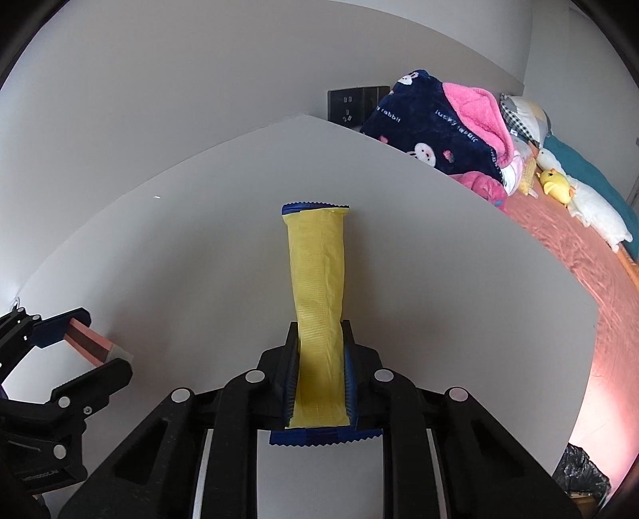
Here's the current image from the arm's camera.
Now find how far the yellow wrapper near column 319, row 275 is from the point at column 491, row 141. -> 39.6 cm.
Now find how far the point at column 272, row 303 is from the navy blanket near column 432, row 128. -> 37.6 cm.
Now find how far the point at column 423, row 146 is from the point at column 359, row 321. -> 33.7 cm.
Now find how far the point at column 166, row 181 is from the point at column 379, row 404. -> 30.8 cm.
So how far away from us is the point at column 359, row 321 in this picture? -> 13.7 cm.
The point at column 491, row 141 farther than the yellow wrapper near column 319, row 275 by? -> 17.4 cm.
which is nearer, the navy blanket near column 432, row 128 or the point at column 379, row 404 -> The point at column 379, row 404.
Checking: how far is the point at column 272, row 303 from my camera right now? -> 14.6 cm.
